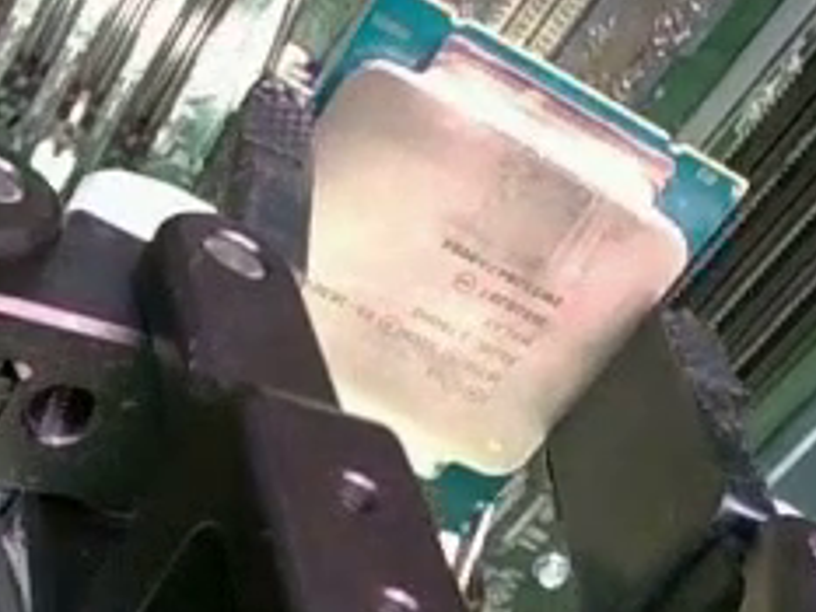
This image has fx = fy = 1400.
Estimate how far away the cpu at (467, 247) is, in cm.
15.7
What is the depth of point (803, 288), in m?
0.256
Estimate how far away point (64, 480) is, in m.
0.108
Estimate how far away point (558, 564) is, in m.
0.297
